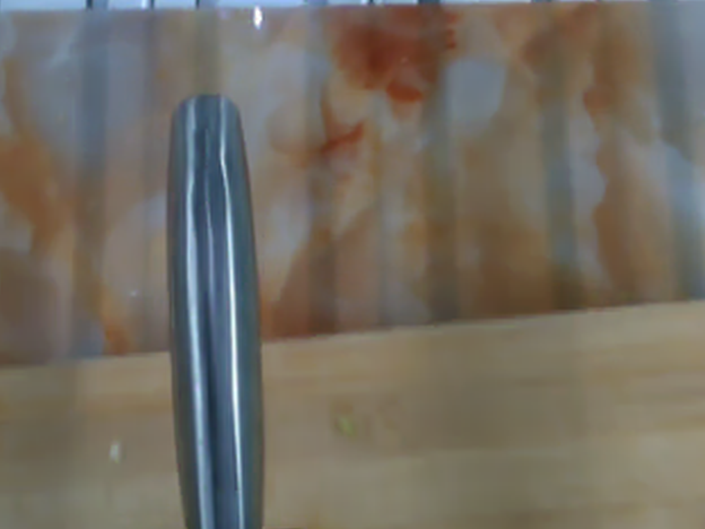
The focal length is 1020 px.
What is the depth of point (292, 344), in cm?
32.4
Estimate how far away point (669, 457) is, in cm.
30.8
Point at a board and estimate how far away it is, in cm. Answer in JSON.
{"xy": [669, 455], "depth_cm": 30.8}
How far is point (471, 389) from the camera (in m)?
0.317
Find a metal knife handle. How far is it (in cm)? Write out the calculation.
Position in the image: (209, 215)
Edge pixels: (173, 334), (259, 330)
Size in pixels = √((259 − 173)² + (334 − 330)²) = 86 px
Actual size ≈ 1.3 cm
Distance = focal length × actual size / size in pixels = 1020 × 1.3 / 86 = 15.4 cm
